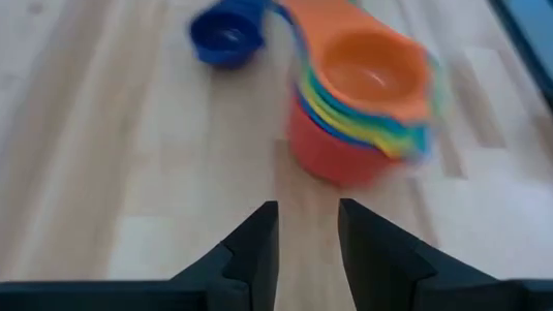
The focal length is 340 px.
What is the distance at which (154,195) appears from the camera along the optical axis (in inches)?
7.74

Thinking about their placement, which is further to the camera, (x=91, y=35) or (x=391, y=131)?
(x=91, y=35)

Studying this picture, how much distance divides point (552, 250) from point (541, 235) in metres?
0.010

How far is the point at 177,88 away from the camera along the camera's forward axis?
0.241 metres

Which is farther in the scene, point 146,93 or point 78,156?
point 146,93

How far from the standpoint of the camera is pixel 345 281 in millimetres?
183

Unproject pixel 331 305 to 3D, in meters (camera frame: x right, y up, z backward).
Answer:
(0.029, -0.079, -0.175)

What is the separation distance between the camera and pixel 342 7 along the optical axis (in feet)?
0.664

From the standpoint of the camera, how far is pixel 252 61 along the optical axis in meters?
0.263

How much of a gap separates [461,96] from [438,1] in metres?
0.130

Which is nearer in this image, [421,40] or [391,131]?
[391,131]

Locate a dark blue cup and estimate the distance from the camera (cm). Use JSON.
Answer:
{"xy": [227, 39], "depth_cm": 26.1}

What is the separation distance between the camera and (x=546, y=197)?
22.6 centimetres

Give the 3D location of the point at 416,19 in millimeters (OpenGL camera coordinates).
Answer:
(133, 130, -317)

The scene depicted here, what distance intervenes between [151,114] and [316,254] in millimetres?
142

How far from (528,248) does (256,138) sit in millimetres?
184

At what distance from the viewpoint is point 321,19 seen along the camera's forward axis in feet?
0.633

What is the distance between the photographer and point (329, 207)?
0.205 meters
